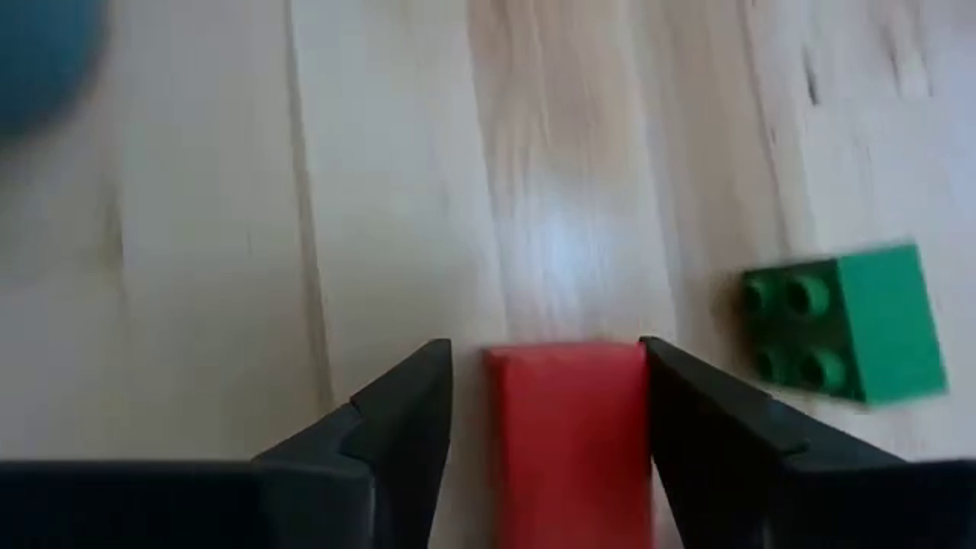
**Am I, at my fingertips, closer than 0.13 m to the small green block seen at [850, 324]?**
yes

**The red block seen at [569, 435] sideways from the fingers: how far (meters)?**
right 0.003

